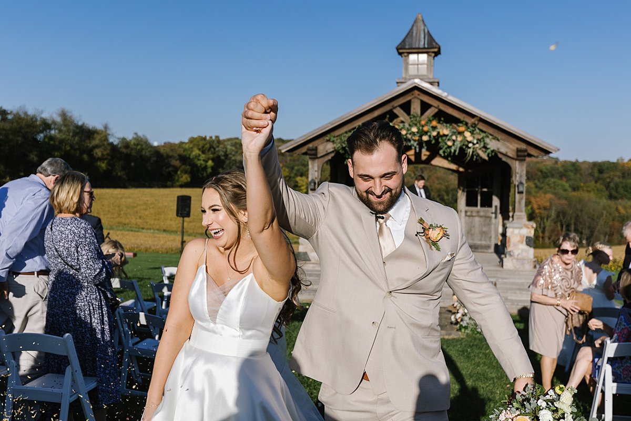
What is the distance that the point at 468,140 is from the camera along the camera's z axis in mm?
13164

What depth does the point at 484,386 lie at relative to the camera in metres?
6.38

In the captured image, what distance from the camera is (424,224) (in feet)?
8.48

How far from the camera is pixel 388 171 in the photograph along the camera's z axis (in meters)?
2.38

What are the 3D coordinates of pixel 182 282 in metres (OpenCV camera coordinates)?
(-0.67, 0.36, 2.72)

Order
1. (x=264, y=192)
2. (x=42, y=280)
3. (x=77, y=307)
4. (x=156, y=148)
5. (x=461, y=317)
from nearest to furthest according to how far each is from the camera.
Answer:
(x=264, y=192), (x=77, y=307), (x=42, y=280), (x=461, y=317), (x=156, y=148)

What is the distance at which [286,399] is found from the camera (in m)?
2.69

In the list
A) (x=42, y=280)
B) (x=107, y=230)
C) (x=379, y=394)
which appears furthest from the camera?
(x=107, y=230)

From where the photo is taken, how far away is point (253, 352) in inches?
103

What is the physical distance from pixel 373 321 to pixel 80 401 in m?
3.12

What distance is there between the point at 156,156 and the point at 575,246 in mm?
64221

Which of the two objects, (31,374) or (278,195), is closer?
(278,195)

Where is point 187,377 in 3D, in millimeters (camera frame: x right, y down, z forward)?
(-608, 793, 2545)

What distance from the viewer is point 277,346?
10.3 feet

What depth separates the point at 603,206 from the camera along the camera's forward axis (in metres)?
38.5

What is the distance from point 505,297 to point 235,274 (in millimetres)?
10023

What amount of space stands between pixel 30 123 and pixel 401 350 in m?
65.1

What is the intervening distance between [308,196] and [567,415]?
1386 mm

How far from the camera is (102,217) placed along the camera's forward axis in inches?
1593

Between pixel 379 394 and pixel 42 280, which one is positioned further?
pixel 42 280

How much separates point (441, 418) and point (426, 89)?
38.8ft

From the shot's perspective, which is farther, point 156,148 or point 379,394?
point 156,148

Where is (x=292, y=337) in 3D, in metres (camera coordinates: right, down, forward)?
(-0.36, 1.94, 8.21)
